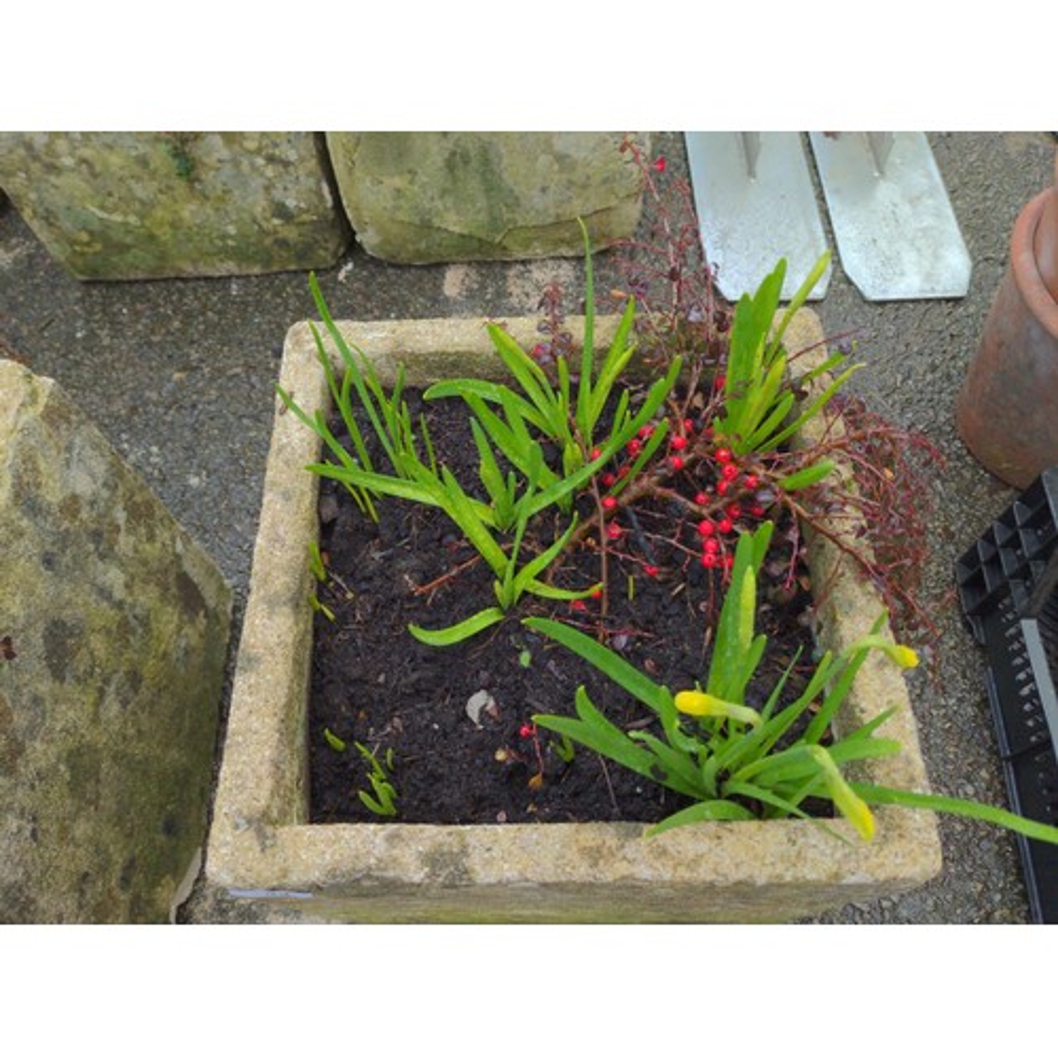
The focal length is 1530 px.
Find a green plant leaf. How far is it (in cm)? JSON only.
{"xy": [602, 661], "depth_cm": 85.7}
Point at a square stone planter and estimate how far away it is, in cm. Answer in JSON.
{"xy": [504, 858], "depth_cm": 89.6}
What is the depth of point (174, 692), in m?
1.179
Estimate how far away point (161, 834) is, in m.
1.170
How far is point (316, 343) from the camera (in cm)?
105.3
